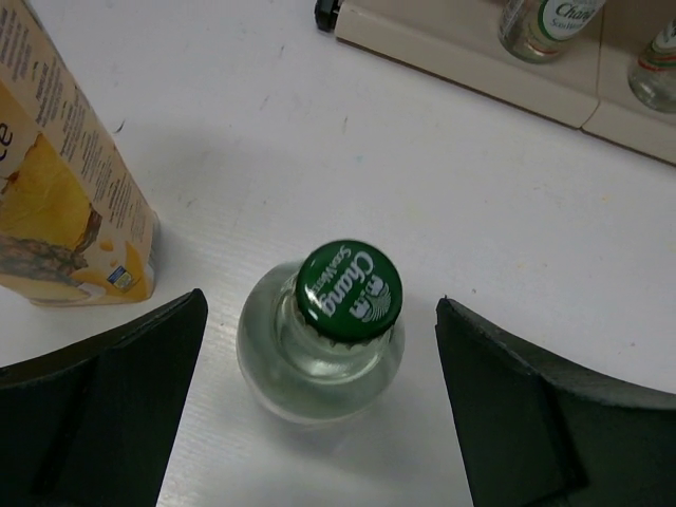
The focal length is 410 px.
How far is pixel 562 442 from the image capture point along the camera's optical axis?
2.60 inches

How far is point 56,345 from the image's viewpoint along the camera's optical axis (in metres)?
0.239

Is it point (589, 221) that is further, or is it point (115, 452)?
point (589, 221)

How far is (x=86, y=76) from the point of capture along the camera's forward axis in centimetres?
30.8

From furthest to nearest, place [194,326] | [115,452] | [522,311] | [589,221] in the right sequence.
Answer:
[589,221] > [522,311] > [194,326] > [115,452]

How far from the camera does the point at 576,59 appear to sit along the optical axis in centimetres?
35.9

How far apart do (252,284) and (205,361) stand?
0.056 m

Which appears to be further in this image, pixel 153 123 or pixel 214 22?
pixel 214 22

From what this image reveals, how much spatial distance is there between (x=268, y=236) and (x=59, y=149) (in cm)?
15.0

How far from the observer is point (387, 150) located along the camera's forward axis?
32.4cm

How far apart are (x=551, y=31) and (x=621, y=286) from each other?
0.203 metres

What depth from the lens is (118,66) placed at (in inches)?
12.41

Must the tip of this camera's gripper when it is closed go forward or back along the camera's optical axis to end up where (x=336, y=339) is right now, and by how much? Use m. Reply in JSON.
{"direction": "back", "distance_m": 0.050}

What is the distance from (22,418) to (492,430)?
9.2 cm

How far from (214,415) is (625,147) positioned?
398 mm

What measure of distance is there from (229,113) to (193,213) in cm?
8.8

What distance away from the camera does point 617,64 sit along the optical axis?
36.5 cm

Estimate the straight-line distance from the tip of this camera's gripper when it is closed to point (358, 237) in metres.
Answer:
0.149

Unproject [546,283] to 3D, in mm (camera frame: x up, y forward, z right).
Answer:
(-20, 302, 155)

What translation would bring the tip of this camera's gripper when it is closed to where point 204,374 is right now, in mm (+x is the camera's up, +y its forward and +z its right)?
(-53, 96, -73)

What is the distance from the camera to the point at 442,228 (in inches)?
12.05

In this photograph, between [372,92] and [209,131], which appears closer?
[209,131]

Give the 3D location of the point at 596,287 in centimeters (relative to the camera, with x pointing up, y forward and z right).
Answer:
(-2.4, 30.7, 19.5)

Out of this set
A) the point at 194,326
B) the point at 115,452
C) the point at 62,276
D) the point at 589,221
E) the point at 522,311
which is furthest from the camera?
the point at 589,221

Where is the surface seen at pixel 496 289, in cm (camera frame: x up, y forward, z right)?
(-2.4, 29.5, 11.5)

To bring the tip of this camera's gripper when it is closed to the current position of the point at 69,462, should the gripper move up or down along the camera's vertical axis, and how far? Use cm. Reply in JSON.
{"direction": "down", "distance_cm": 2.0}

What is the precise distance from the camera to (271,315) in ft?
0.429
